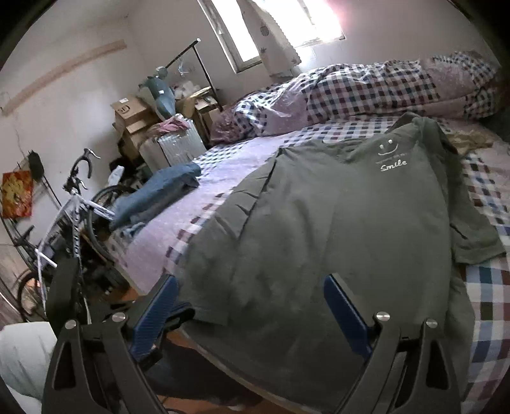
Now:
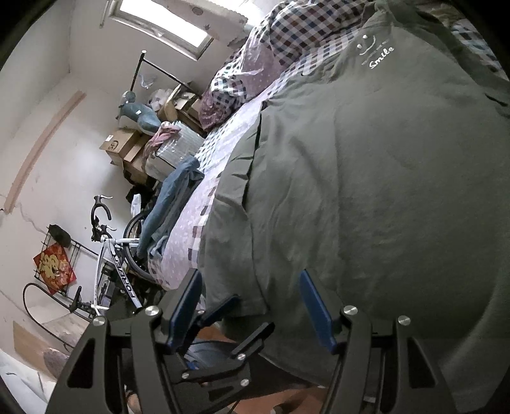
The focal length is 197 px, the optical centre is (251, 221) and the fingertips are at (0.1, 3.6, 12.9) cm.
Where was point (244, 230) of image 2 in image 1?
[232, 256]
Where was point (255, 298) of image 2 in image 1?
[221, 312]
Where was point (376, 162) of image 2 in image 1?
[356, 249]
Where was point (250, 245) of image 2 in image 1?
[233, 270]
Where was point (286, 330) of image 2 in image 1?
[248, 341]
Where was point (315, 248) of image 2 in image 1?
[294, 288]
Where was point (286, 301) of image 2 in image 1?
[256, 319]
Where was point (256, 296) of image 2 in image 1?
[223, 310]
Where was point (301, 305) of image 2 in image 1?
[268, 325]
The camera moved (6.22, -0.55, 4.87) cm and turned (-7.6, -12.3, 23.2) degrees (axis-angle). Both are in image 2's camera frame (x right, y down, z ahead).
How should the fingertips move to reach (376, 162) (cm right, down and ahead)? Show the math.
In image 1: (356, 249)
Lens distortion: too large to triangulate
Depth ≈ 13.3 cm
Right of the camera ≈ 10.3 cm
Down from the camera ≈ -4.8 cm
From the fingertips = (right, down, depth) - fingertips = (10.3, -4.8, 13.3) - (0.1, 3.6, 12.9) = (10.2, -8.4, 0.4) cm
Would the fingertips close on that exact spot? no
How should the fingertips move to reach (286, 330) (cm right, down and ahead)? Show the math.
In image 1: (248, 341)
Lens distortion: too large to triangulate
Depth ≈ 17.2 cm
Right of the camera ≈ 3.4 cm
Down from the camera ≈ 10.8 cm
From the fingertips = (right, down, depth) - fingertips = (3.4, 10.8, 17.2) - (0.1, 3.6, 12.9) = (3.3, 7.2, 4.3) cm
Would the fingertips close on that exact spot? no
